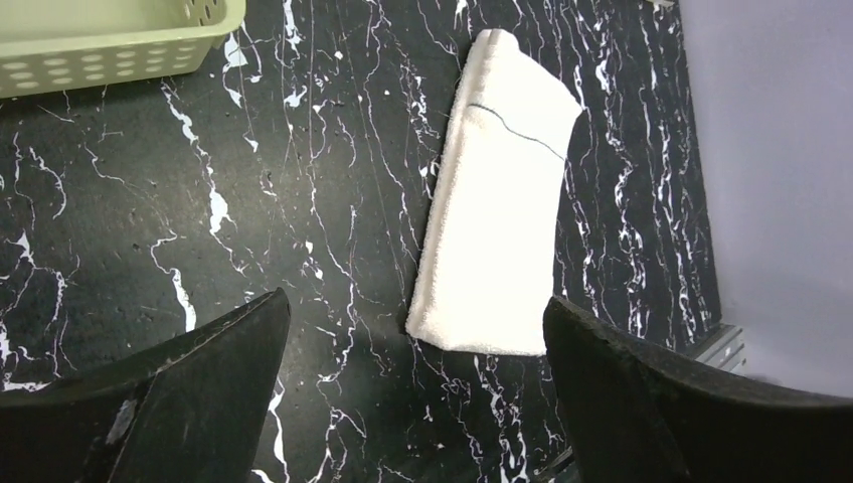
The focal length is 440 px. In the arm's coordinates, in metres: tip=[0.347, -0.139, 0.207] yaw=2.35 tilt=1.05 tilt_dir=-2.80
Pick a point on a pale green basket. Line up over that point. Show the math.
Pale green basket: pixel (78, 44)
Going straight down, the gripper lands at: (257, 280)
Gap right in the picture ≈ -0.099 m
Gap up in the picture ≈ 0.110 m
Picture right, in the arm's axes = (cos(yaw), sin(yaw)) = (cos(2.35), sin(2.35)) = (-0.703, 0.711)
Picture up, in the arm's axes = (-sin(yaw), cos(yaw)) = (-0.711, -0.703)
Move = gap right × picture right + gap up × picture up = -0.099 × (-0.703, 0.711) + 0.110 × (-0.711, -0.703) = (-0.009, -0.148) m
Target = tip + move = (0.347, -0.139) + (-0.009, -0.148) = (0.338, -0.287) m
Distance to move = √((-0.009)² + (-0.148)²) = 0.148 m
Already lined up (within 0.02 m)? 0.148 ≥ 0.02, so no
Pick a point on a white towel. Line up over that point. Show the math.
White towel: pixel (484, 286)
Going straight down, the gripper lands at: (257, 280)
Gap right in the picture ≈ 0.201 m
Gap up in the picture ≈ -0.010 m
Picture right, in the arm's axes = (cos(yaw), sin(yaw)) = (cos(2.35), sin(2.35)) = (-0.703, 0.711)
Picture up, in the arm's axes = (-sin(yaw), cos(yaw)) = (-0.711, -0.703)
Move = gap right × picture right + gap up × picture up = 0.201 × (-0.703, 0.711) + (-0.010) × (-0.711, -0.703) = (-0.134, 0.150) m
Target = tip + move = (0.347, -0.139) + (-0.134, 0.150) = (0.213, 0.011) m
Distance to move = √((-0.134)² + 0.150²) = 0.201 m
Already lined up (within 0.02 m)? 0.201 ≥ 0.02, so no
